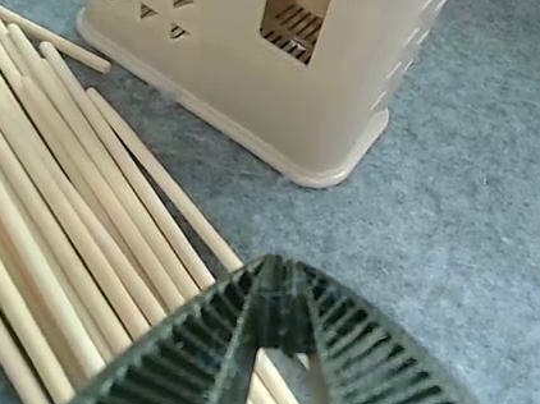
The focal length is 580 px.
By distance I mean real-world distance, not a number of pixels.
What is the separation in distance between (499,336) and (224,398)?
0.525 ft

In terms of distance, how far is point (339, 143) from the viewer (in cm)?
22.5

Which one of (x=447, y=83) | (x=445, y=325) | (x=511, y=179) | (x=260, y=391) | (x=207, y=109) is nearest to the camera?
(x=260, y=391)

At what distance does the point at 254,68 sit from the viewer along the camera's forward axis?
0.214 m

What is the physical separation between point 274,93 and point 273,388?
0.342ft

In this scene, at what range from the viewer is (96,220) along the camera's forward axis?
0.675 ft

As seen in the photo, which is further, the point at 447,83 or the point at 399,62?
the point at 447,83

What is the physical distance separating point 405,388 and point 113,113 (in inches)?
7.07

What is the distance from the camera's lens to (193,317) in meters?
0.105

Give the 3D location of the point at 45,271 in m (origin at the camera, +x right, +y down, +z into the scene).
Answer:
(-0.069, 0.021, 0.187)

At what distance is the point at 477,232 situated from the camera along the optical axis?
0.247 m

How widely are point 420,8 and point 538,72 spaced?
18.9cm

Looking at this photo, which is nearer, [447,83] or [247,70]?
[247,70]

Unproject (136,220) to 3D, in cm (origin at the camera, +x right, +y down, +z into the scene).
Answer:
(-4.7, 0.6, 21.2)

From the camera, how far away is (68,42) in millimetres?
250

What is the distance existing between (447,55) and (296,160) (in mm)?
136

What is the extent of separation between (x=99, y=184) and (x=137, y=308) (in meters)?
0.052

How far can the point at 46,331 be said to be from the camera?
0.183 m

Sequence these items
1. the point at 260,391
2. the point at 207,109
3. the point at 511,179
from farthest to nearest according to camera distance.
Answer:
the point at 511,179 → the point at 207,109 → the point at 260,391

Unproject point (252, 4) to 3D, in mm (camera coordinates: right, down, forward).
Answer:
(-6, -68, 194)

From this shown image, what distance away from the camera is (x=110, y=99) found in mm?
245

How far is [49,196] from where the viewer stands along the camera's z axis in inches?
8.00

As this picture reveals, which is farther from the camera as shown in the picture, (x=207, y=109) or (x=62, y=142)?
(x=207, y=109)
